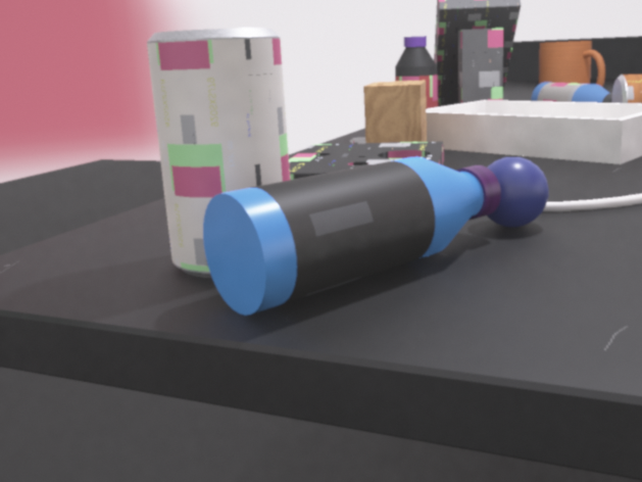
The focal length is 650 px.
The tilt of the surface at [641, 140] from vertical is 0°.
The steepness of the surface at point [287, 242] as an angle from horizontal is 73°.
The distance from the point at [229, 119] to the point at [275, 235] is 76 millimetres.
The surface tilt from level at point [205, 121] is 90°.
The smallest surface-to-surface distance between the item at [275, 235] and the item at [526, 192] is 6 millimetres.
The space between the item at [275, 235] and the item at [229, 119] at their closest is 8 millimetres.
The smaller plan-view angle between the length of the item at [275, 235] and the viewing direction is 54°.
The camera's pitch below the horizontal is 16°.
